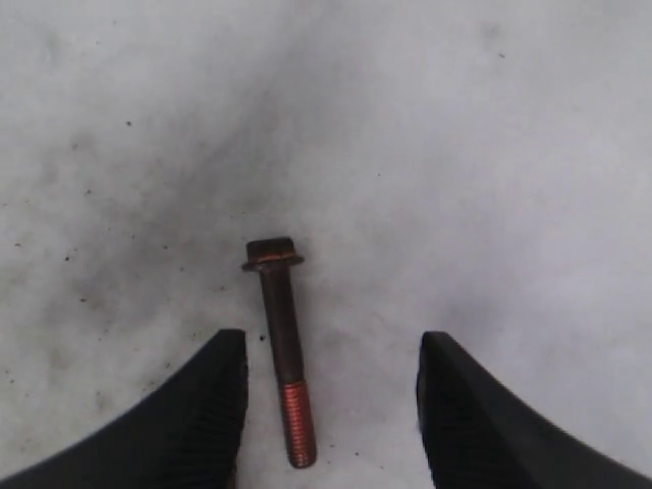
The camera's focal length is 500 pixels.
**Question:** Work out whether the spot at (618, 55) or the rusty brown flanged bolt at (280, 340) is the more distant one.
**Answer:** spot at (618, 55)

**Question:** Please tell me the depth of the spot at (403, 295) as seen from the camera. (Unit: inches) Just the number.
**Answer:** 7.1

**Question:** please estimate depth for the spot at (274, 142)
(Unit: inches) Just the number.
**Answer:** 7.0

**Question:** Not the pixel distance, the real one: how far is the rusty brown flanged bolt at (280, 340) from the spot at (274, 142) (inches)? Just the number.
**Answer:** 2.7

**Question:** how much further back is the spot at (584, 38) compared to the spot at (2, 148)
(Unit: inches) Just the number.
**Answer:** 1.9

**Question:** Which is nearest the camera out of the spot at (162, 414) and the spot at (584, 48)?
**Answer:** spot at (162, 414)

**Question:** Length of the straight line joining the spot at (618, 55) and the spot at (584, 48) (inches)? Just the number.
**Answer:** 0.6

